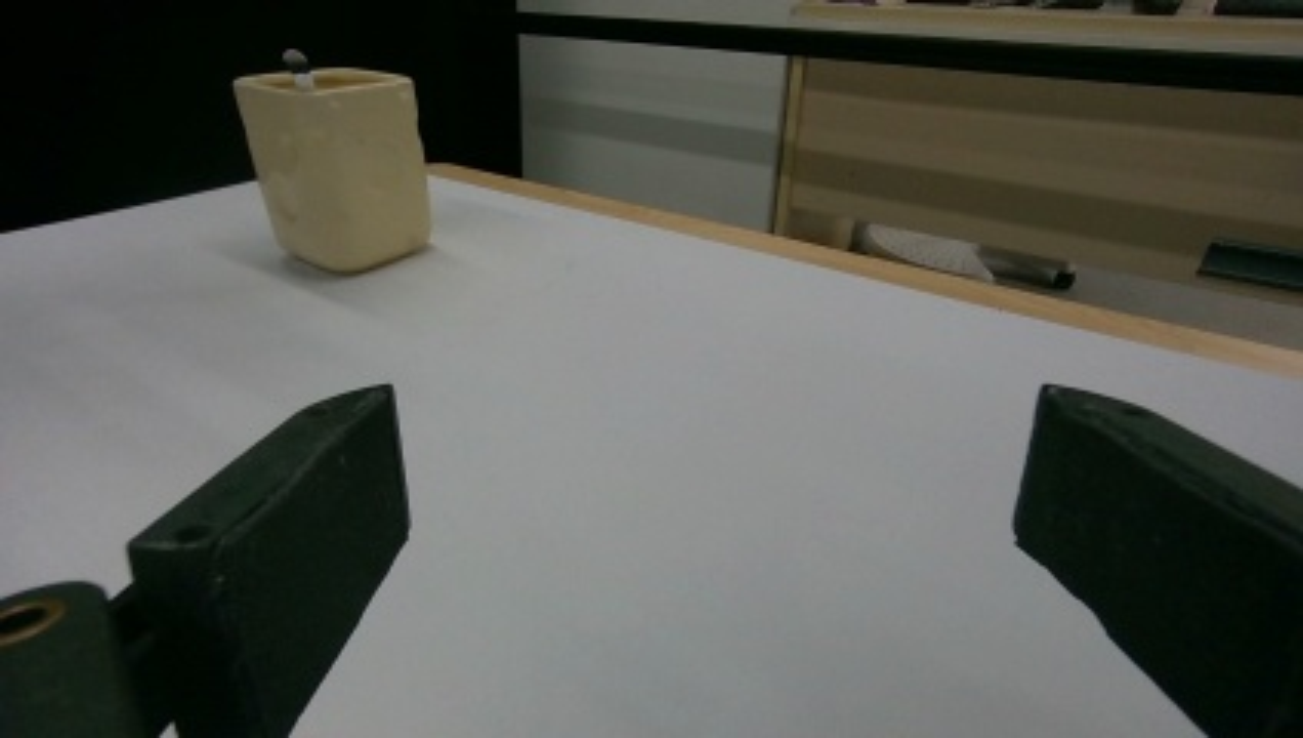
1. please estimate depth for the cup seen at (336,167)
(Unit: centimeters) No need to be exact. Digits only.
38
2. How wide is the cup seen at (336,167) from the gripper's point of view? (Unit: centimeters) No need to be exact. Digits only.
10
